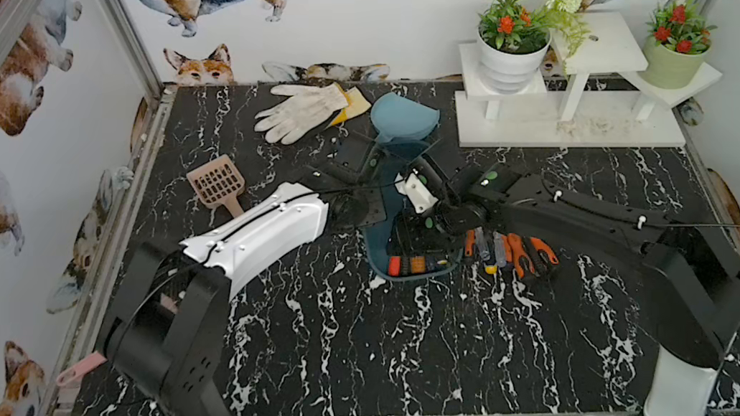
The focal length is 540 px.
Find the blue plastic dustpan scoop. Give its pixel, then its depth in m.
(394, 117), 1.178 m
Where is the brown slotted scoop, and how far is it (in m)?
(219, 181), 1.072 m
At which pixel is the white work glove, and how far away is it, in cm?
(303, 108), 117.0 cm
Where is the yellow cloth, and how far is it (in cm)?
(356, 104), 118.6 cm
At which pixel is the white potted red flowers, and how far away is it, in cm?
(512, 37), 88.8 cm
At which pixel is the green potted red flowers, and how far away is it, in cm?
(680, 37), 93.3 cm
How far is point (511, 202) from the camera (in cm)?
62.1
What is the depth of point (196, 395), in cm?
49.2
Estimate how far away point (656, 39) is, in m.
0.956
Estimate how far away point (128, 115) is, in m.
1.196
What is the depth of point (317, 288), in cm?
92.5
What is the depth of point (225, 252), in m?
0.507
